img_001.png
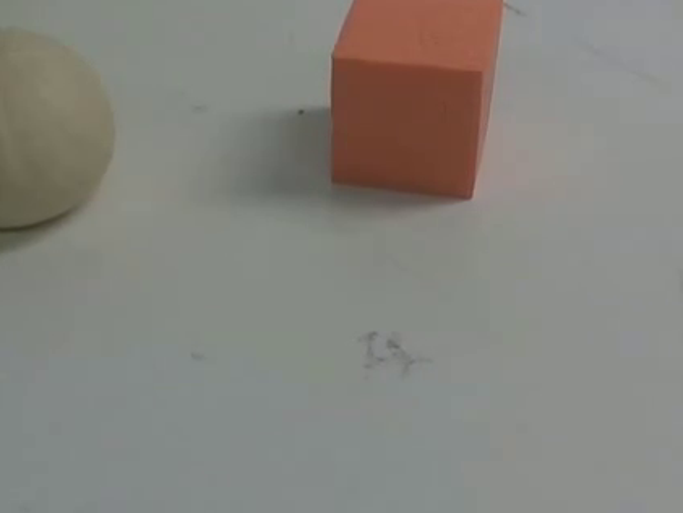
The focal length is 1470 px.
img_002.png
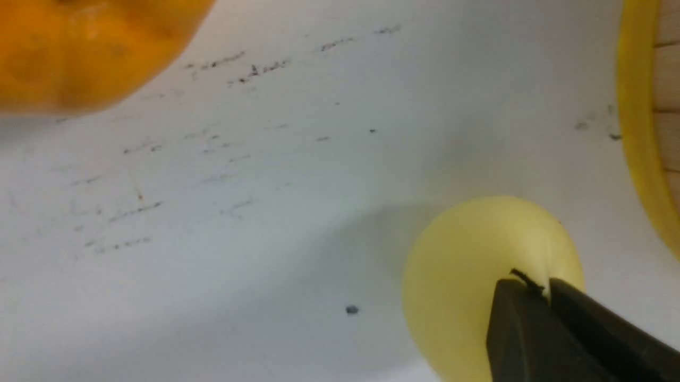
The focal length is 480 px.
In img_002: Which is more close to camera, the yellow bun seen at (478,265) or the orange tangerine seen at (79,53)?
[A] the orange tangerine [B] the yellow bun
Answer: [A]
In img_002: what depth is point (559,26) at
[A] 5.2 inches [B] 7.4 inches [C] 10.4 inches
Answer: [A]
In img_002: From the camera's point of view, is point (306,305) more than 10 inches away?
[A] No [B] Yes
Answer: [A]
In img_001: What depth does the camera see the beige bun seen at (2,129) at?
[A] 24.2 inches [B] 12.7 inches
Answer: [B]
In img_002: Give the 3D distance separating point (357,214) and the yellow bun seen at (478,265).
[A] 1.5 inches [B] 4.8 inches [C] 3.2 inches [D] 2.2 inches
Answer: [A]
